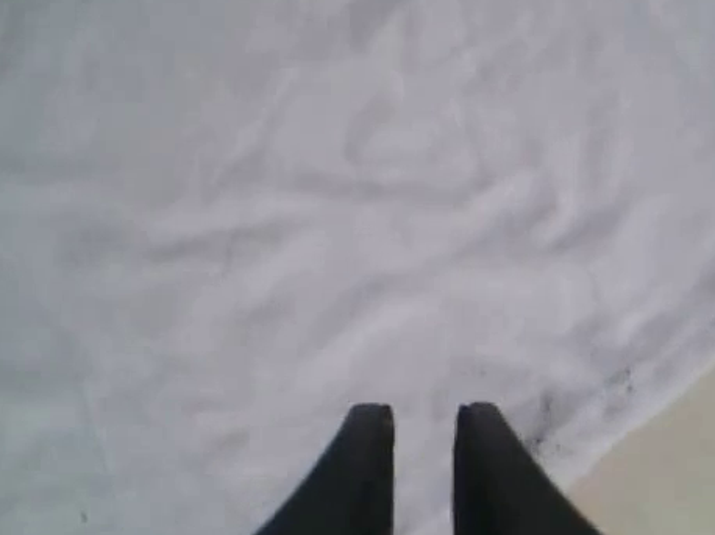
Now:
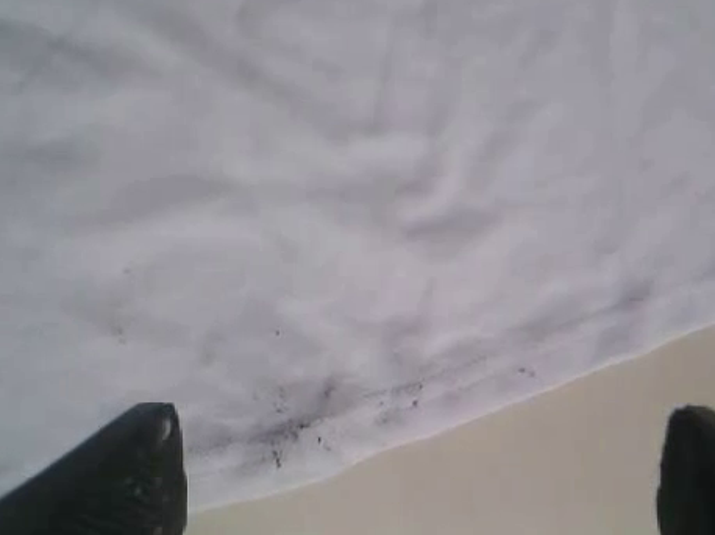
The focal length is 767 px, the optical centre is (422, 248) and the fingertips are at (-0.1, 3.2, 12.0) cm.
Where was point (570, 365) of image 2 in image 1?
out of view
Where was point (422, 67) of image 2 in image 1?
[500, 119]
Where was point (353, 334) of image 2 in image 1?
[550, 350]
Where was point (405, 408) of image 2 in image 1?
[624, 395]
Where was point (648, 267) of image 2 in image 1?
out of view
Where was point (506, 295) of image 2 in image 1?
[670, 264]
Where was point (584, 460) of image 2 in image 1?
out of view
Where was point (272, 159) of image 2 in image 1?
[415, 244]
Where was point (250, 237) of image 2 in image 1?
[427, 310]
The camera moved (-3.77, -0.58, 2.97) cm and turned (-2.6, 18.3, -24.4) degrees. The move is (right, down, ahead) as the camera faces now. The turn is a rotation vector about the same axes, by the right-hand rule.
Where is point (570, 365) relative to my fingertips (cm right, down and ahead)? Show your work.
In image 1: out of view, so can't triangulate
Depth by eye ≈ 27.6 cm
Right of the camera = (x - centre x) * depth / focal length = (570 - 422) * 27.6 / 767 = 5.3 cm
Down from the camera = (y - centre y) * depth / focal length = (365 - 248) * 27.6 / 767 = 4.2 cm
From the fingertips = (right, down, depth) - fingertips = (5.3, 4.2, 27.6) - (-0.1, 3.2, 12.0) = (5.4, 1.0, 15.6) cm
Between the fingers? no
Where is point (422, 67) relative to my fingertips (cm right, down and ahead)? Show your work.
In image 1: (500, 119)
Lens distortion: small
With the camera's turn undone = (500, 119) rotated by (2.6, -18.3, 24.4) degrees = (315, 75)
Parallax in x = 315 - 422 = -107 px
Pixels from centre = 315 - 422 = -107 px
Depth = (focal length * move right - pixels from centre * move ahead) / parallax = (767 * (-3.77) - (-107) * 2.97) / (-107) = (-2891.59 - (-317.79)) / (-107) = -2573.8 / (-107) = 24.1 cm
Right of the camera = (x - centre x) * depth / focal length = (422 - 422) * 24.1 / 767 = 0.0 cm
Down from the camera = (y - centre y) * depth / focal length = (67 - 248) * 24.1 / 767 = -5.7 cm
From the fingertips = (right, down, depth) - fingertips = (0.0, -5.7, 24.1) - (-0.1, 3.2, 12.0) = (0.1, -8.9, 12.1) cm
Between the fingers? no
